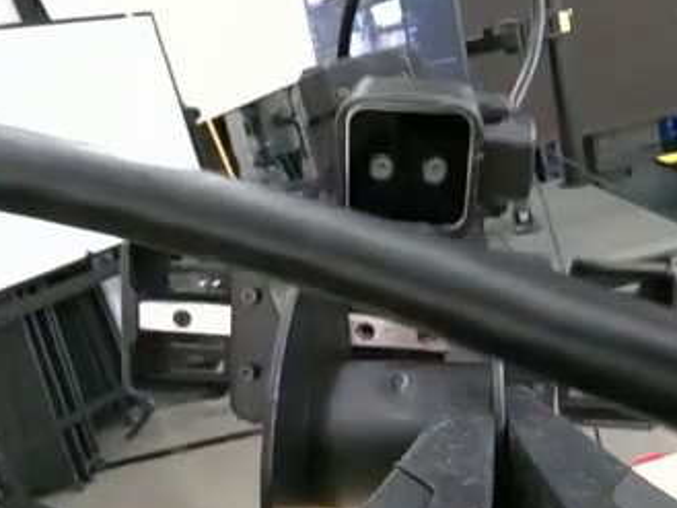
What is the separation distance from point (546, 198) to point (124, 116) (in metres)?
2.192

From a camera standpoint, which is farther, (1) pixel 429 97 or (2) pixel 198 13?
(2) pixel 198 13

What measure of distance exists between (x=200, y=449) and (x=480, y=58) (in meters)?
2.201

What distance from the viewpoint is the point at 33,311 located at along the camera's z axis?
9.093ft

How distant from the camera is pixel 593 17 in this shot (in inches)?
110.76

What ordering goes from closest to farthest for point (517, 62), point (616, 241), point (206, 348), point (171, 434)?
1. point (206, 348)
2. point (616, 241)
3. point (517, 62)
4. point (171, 434)

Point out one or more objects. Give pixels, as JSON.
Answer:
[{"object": "spool", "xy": [346, 420]}]

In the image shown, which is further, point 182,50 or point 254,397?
point 182,50

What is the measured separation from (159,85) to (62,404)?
1.436 meters

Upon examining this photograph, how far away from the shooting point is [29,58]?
2.716 metres

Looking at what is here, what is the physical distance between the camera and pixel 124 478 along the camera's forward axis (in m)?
2.809

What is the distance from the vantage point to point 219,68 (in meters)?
3.281

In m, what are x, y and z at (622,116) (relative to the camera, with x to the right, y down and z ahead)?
(1.283, -0.625, 2.887)

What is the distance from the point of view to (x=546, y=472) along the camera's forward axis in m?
0.070

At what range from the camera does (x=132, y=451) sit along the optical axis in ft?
9.975

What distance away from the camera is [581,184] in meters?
1.384

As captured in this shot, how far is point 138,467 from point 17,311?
0.804 metres

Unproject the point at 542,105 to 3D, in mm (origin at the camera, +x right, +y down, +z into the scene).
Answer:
(439, -318, 1398)
